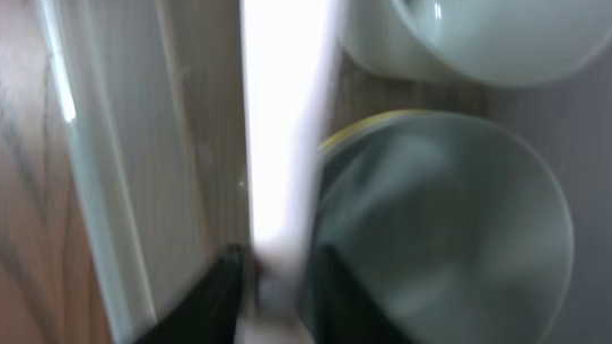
**Where does the grey-green bowl near (451, 232) sit laterally compared with the fingertips? I need it in cm.**
8.5 centimeters to the right

**How far ahead of the fingertips is the grey-green bowl near (451, 232), measured along the gripper's pointing direction? I need it in cm.**
About 7.4 centimeters

